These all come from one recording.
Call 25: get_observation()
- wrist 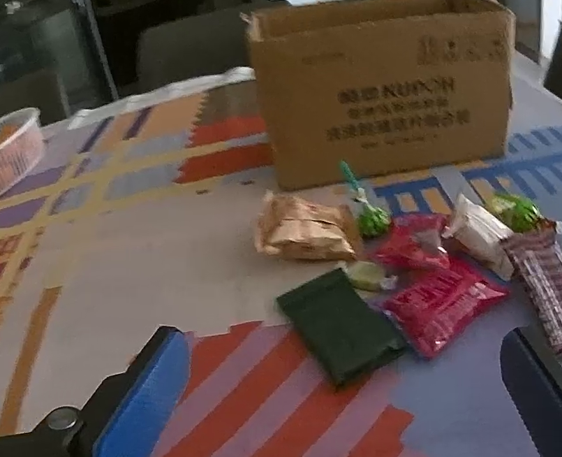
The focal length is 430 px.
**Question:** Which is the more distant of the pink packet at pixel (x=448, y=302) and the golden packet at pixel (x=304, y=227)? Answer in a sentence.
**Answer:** The golden packet lies farther out.

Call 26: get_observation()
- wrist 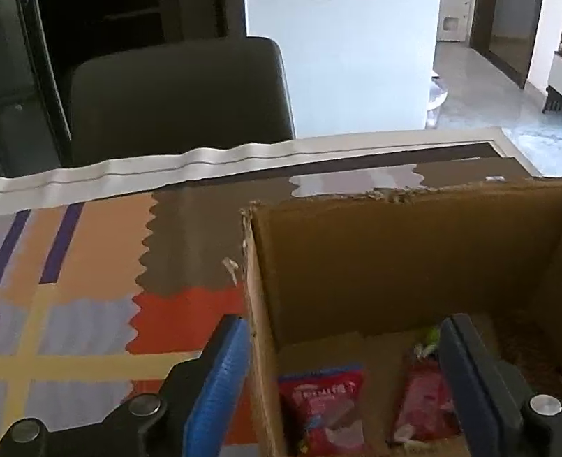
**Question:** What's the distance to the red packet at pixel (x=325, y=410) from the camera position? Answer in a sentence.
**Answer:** Its depth is about 0.245 m.

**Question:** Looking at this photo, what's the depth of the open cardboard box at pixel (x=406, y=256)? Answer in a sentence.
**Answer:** The camera is 0.270 m from the open cardboard box at pixel (x=406, y=256).

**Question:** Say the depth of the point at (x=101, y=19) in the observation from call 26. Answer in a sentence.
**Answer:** Its depth is about 2.756 m.

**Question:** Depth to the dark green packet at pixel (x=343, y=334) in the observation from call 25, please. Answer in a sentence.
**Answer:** It's roughly 0.260 m from the lens.

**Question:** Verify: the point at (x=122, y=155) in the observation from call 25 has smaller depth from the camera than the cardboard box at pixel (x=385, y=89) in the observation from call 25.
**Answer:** no

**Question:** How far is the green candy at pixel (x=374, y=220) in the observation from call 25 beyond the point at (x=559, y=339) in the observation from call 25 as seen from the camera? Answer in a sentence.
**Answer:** The green candy at pixel (x=374, y=220) in the observation from call 25 is 0.111 m farther back.

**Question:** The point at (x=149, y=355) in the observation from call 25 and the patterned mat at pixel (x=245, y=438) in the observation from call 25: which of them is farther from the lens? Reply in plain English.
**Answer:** The patterned mat at pixel (x=245, y=438) in the observation from call 25, by depth.

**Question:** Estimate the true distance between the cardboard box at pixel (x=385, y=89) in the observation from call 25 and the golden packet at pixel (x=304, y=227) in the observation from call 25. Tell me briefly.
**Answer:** approx 0.138 m

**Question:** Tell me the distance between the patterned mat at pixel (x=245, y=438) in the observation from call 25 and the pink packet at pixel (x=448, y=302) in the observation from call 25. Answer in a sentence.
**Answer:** That's roughly 0.148 m.

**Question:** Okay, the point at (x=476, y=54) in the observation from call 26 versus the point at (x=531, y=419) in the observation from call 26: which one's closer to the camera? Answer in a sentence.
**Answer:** The point at (x=531, y=419) in the observation from call 26 is closest.

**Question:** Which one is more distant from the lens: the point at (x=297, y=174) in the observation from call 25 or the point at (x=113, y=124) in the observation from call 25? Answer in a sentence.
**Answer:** The point at (x=113, y=124) in the observation from call 25 is more distant.

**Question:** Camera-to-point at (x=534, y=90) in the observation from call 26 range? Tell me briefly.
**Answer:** Around 2.256 m.

